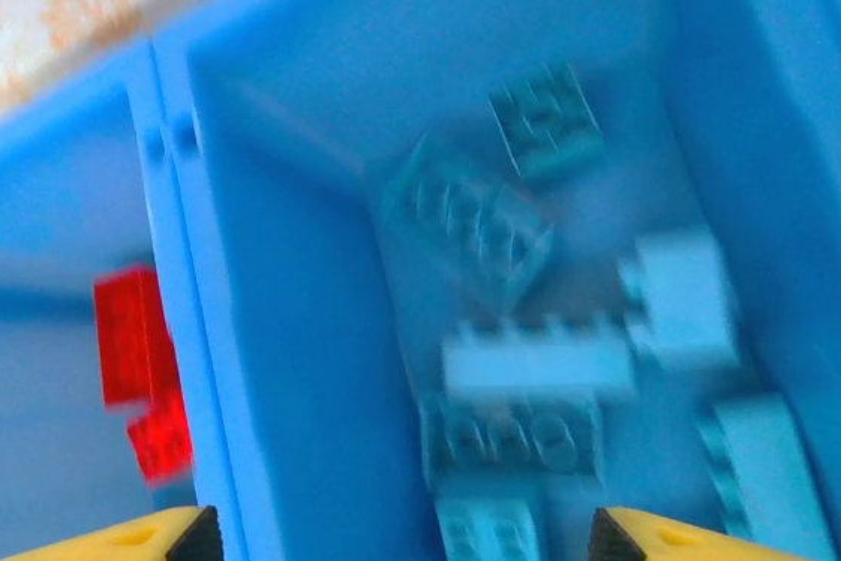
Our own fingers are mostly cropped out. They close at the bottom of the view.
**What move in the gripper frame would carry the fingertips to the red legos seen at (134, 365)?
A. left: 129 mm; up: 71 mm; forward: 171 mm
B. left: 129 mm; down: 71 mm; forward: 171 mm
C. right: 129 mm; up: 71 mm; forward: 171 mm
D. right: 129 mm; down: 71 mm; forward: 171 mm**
B

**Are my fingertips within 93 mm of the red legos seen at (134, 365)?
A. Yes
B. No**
B

